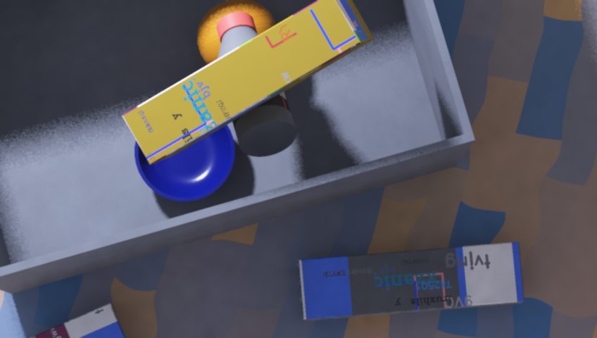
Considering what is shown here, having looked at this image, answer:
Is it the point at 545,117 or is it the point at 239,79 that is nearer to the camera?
the point at 239,79

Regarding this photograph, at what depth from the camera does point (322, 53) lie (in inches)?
56.14

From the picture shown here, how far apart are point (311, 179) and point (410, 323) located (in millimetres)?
214

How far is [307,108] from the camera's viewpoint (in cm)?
164.9

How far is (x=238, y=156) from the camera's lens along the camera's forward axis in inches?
64.74

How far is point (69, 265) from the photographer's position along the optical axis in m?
1.539

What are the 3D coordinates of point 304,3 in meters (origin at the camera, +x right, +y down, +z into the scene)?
(0.005, -0.137, 1.658)

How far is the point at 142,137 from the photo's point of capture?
4.758ft

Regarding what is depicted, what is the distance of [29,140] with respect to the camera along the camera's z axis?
1646mm

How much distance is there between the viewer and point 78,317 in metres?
1.607

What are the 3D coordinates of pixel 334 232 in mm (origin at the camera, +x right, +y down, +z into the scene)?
(30, 52, 1640)

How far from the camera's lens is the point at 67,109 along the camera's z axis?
1.649 m

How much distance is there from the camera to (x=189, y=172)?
163.9 cm

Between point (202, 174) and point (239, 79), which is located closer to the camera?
point (239, 79)

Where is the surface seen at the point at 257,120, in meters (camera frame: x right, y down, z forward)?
(-0.031, -0.036, 1.497)

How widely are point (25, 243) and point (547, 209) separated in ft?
1.407

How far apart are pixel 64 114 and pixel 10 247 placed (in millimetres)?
118

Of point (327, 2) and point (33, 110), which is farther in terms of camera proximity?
point (33, 110)

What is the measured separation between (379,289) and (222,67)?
26.2 centimetres

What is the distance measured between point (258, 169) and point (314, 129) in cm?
5.6

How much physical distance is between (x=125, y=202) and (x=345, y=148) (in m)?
0.186
